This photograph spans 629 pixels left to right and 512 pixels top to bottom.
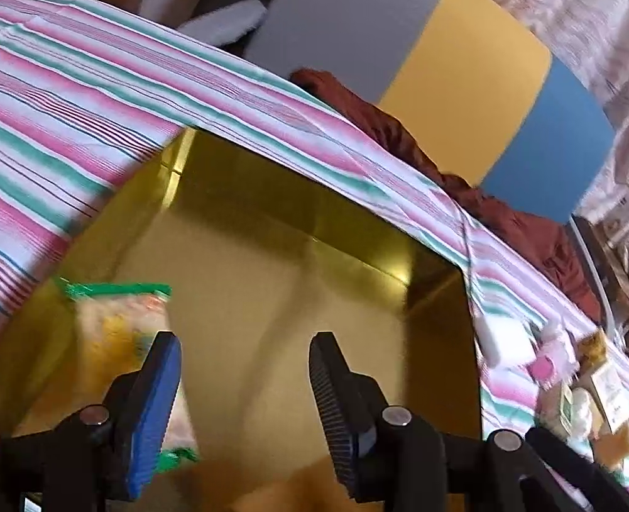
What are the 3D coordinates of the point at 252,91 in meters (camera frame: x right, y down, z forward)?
(-0.072, -0.207, 0.451)

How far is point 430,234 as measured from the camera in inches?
17.39

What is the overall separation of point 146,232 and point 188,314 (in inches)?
2.74

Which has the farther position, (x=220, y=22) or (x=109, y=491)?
(x=220, y=22)

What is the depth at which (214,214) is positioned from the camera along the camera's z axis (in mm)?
298

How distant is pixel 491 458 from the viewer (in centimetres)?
7.1

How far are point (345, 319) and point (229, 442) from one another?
13.6 centimetres

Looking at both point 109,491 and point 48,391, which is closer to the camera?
point 109,491

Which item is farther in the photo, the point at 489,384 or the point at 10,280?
the point at 489,384

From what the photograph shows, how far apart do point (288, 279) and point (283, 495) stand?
17.4 centimetres

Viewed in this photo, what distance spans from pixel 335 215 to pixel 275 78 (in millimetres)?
278

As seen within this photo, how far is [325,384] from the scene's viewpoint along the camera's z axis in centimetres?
10.0

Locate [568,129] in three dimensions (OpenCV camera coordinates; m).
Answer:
(0.782, -0.353, 0.933)

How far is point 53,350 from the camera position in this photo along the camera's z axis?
0.169 metres

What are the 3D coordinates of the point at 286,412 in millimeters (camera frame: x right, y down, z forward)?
(-14, 97, 227)

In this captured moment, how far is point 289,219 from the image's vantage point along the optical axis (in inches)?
12.79

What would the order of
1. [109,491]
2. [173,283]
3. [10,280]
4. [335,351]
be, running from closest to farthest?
[109,491] → [335,351] → [10,280] → [173,283]

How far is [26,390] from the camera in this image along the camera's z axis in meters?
0.148

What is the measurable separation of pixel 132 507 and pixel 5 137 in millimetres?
291

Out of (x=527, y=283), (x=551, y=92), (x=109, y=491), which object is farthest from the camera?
(x=551, y=92)

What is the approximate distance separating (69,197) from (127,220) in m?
0.053

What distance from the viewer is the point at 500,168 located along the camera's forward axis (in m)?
1.007

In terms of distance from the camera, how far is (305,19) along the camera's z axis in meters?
0.846
